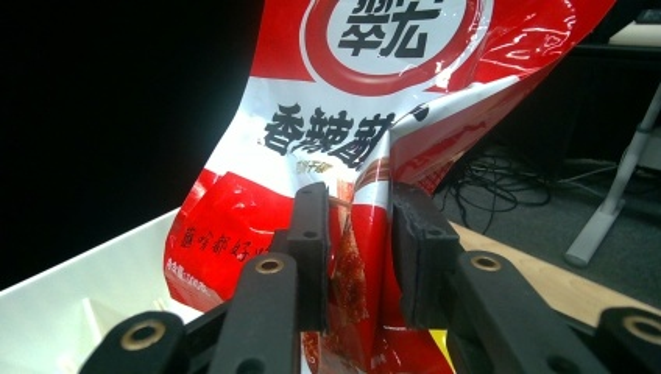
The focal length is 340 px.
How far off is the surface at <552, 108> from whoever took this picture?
roughly 133.9 centimeters

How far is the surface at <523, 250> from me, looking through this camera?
roughly 125.1 centimeters

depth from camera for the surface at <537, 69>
roughly 8.2 centimeters

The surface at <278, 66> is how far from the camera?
roughly 15.2 centimeters

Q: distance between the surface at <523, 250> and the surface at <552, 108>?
roughly 58.0 centimeters

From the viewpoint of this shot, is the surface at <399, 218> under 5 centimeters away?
no

